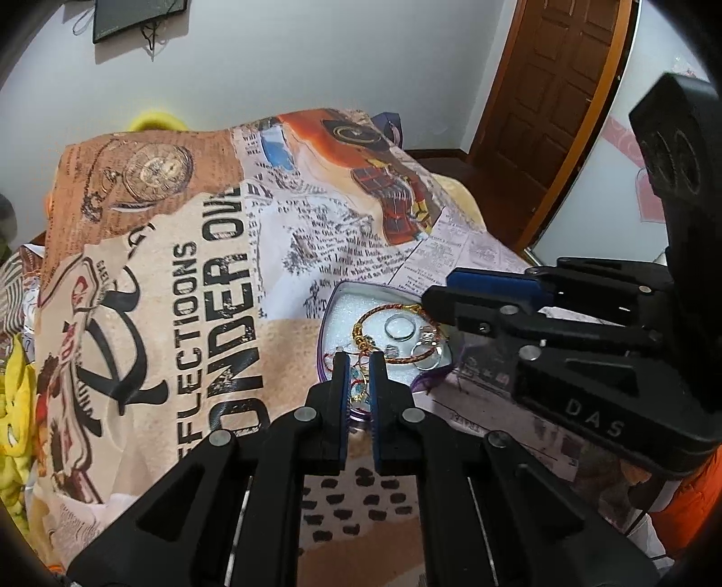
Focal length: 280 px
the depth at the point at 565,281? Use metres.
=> Roughly 0.111 m.
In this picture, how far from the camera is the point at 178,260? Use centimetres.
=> I'd say 20.5 cm.
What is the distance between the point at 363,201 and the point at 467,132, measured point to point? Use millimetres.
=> Around 2025 mm, point to point.
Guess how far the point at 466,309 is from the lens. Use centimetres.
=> The camera is 12.5 cm from the point at 466,309.
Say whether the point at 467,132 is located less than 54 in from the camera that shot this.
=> no
